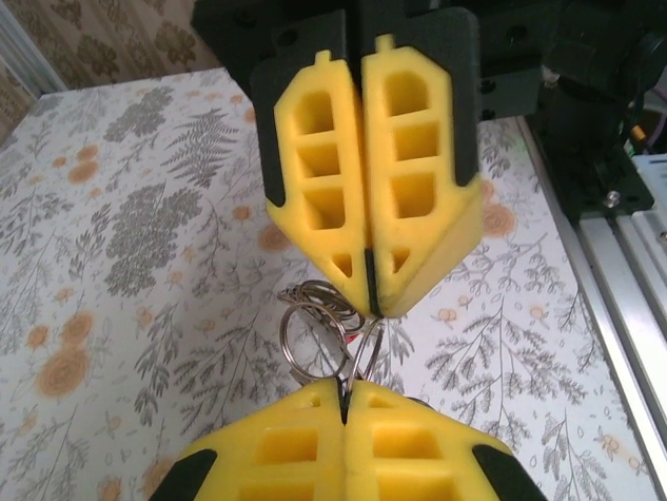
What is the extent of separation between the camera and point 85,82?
729mm

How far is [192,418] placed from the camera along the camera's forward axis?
0.309 meters

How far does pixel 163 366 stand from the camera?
33.9 cm

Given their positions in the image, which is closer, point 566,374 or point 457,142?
point 457,142

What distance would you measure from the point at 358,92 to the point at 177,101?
1.862 feet

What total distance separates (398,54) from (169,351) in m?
0.324

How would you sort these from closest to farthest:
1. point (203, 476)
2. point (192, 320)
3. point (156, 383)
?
point (203, 476)
point (156, 383)
point (192, 320)

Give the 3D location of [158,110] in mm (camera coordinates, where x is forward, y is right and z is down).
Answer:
(587, -250, -201)

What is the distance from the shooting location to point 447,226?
3.63 inches

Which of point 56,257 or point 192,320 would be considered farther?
point 56,257

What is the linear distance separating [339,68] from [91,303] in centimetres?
38.8

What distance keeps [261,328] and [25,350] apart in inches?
8.81

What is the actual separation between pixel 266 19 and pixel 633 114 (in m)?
0.383

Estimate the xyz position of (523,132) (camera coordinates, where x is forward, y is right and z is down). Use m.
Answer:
(0.435, 0.203, -0.126)

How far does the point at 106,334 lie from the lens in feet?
1.206

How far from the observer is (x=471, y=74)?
89mm

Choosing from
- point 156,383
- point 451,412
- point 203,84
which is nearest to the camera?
point 451,412

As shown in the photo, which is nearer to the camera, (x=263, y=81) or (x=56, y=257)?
(x=263, y=81)

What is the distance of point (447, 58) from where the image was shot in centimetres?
9.1

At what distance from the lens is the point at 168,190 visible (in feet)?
1.562

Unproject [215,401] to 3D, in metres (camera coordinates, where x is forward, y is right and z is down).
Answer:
(0.313, -0.090, 0.115)

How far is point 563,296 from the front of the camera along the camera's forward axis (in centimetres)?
31.6

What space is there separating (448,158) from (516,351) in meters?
0.252
